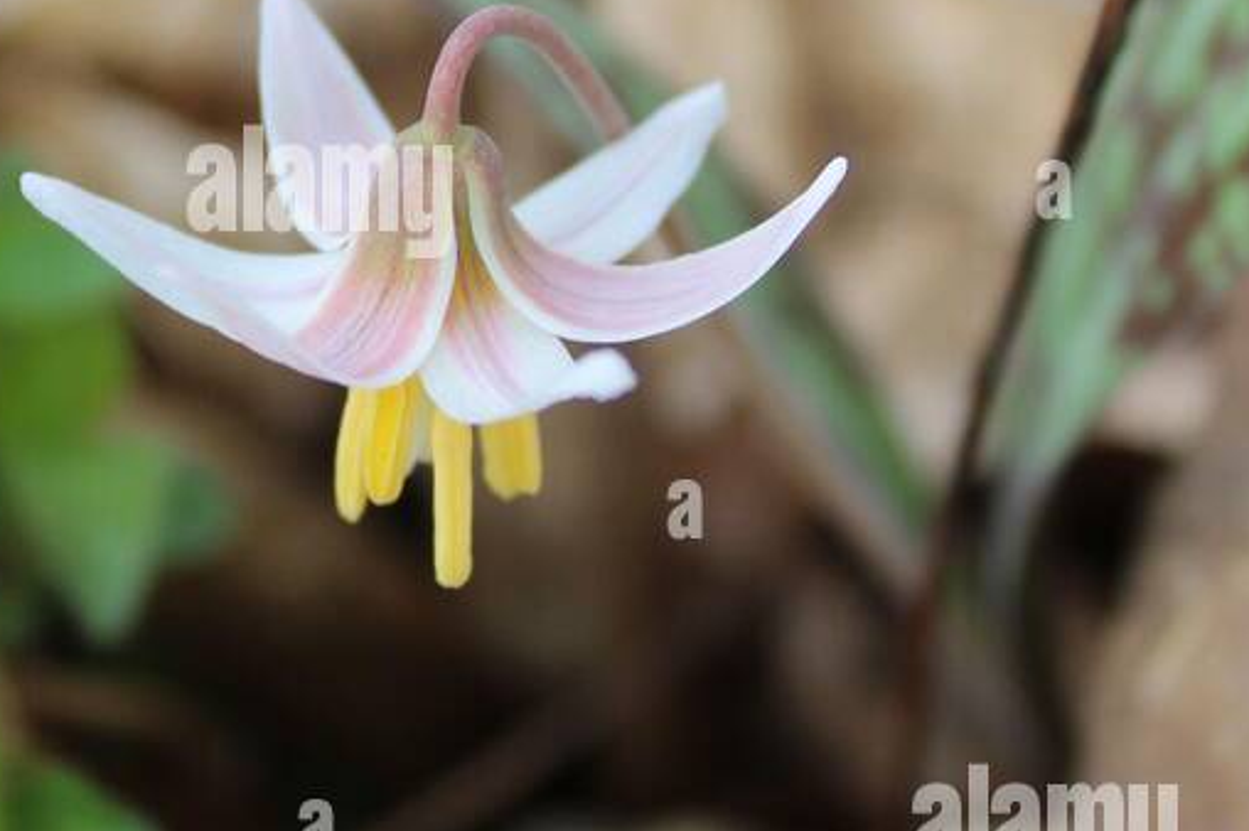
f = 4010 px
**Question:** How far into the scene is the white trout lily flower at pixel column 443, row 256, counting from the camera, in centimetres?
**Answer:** It's roughly 22.4 centimetres from the lens.

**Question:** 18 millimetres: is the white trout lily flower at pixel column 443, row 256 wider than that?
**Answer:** Yes

